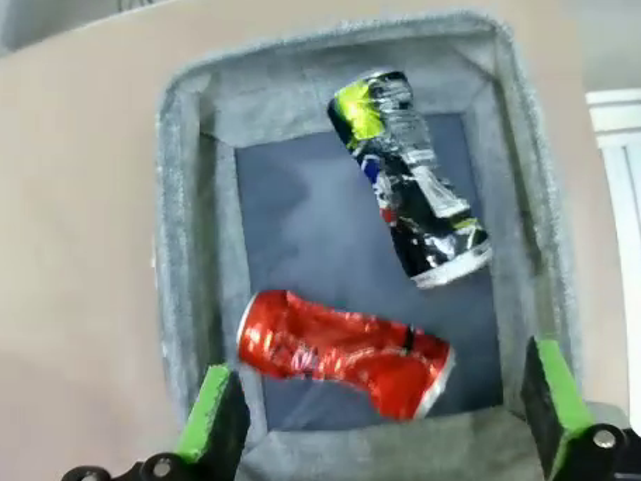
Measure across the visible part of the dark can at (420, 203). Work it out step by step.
Physical size ≈ 13.0 cm
Opposite edges: (359, 79), (458, 278)
Apparent size = √((458 - 359)² + (278 - 79)²) = 222 px
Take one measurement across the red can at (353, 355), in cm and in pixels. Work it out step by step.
Physical size ≈ 12.2 cm
Opposite edges: (243, 316), (443, 387)
Apparent size = √((443 - 243)² + (387 - 316)²) = 212 px
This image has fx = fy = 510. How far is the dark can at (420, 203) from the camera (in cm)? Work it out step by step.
Distance from the camera = focal length × physical size / apparent size = 510 × 13.0 / 222 = 29.9 cm
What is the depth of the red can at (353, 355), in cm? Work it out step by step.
Distance from the camera = focal length × physical size / apparent size = 510 × 12.2 / 212 = 29.3 cm
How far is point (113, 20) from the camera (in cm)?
41.3
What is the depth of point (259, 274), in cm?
34.6
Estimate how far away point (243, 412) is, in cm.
13.1
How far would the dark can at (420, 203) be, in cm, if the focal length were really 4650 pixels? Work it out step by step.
Distance from the camera = focal length × physical size / apparent size = 4650 × 13.0 / 222 = 272.3 cm
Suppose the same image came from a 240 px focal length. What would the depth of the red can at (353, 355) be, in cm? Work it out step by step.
Distance from the camera = focal length × physical size / apparent size = 240 × 12.2 / 212 = 13.8 cm
